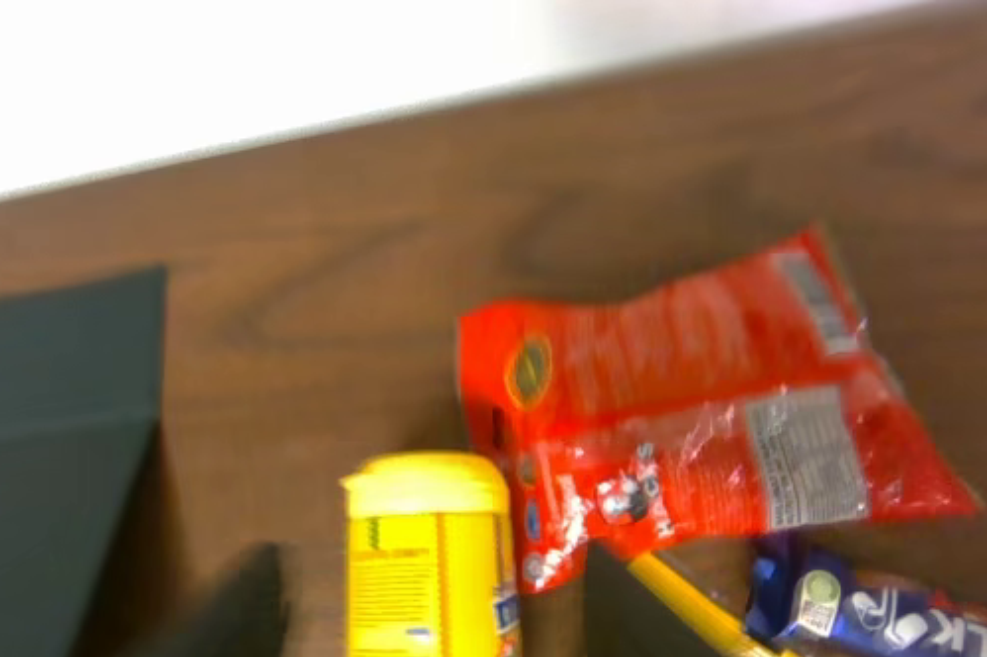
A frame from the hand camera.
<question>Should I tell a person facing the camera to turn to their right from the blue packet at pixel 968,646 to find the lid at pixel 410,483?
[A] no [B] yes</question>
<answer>[B] yes</answer>
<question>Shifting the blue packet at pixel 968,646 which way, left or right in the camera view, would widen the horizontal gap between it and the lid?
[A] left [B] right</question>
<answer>[B] right</answer>
